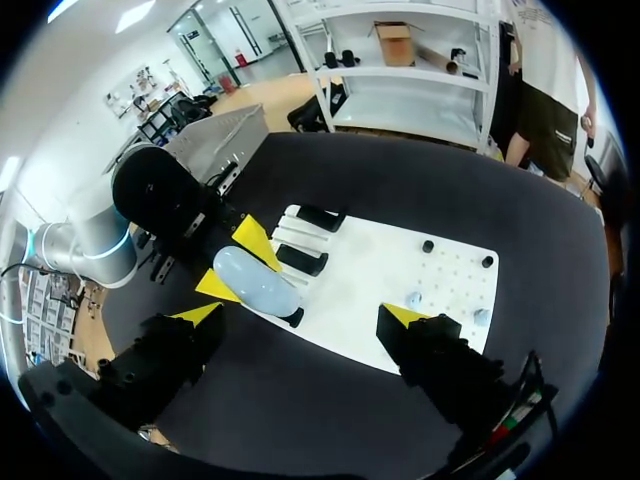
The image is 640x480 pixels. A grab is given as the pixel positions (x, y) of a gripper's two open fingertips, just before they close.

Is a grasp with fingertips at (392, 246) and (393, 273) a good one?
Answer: No

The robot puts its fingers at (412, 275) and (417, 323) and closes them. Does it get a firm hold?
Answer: Yes

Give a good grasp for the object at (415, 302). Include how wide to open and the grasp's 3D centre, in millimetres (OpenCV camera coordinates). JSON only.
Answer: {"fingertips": [[415, 284], [415, 314]], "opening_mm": 31, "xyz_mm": [110, 68, 190]}

